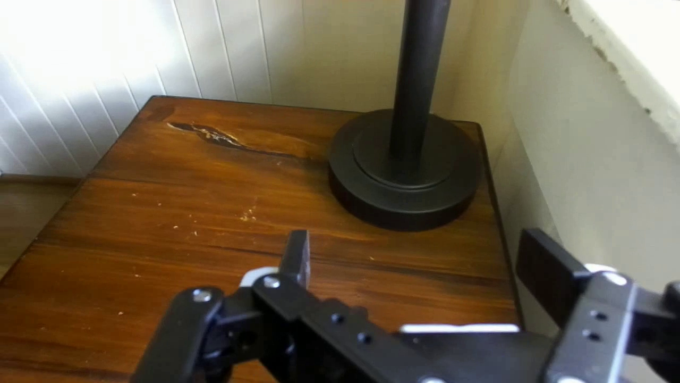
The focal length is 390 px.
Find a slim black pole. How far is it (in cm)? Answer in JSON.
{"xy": [418, 53], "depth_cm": 29.9}
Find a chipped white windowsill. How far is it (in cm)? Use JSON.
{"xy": [629, 27], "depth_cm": 23.3}
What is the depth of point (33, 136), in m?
1.004
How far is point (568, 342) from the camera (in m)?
0.082
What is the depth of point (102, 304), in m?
0.290
